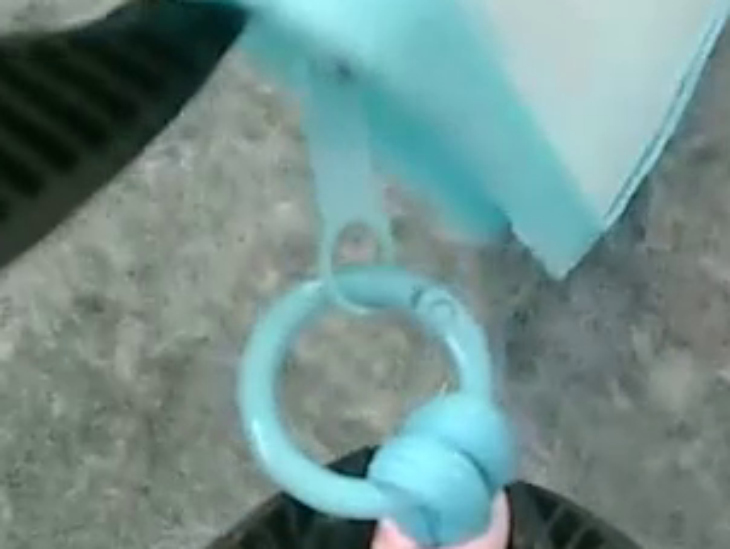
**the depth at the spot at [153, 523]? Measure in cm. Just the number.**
19.3

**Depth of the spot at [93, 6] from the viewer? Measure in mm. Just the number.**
203

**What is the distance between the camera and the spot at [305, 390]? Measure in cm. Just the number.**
19.4

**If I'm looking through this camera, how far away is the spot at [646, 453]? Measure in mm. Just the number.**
190

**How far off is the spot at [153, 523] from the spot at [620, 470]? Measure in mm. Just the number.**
82

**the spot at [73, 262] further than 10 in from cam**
No.

